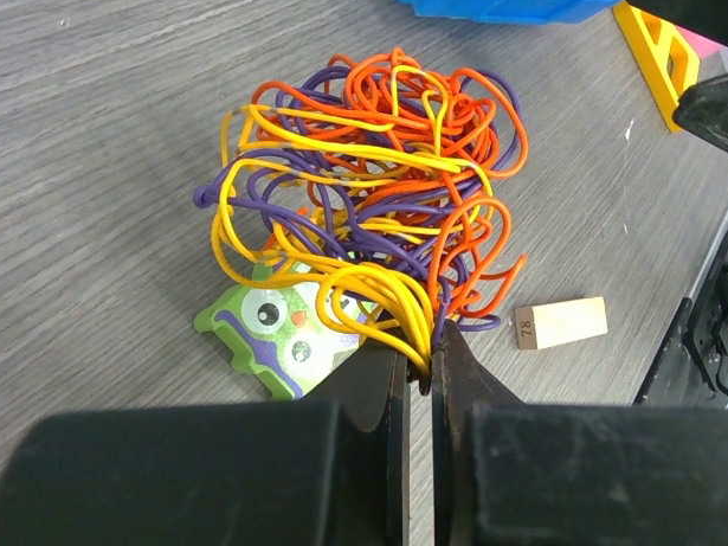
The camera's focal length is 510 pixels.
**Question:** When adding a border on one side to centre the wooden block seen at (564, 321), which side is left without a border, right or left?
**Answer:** left

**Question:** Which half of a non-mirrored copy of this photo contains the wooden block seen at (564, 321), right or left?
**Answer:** right

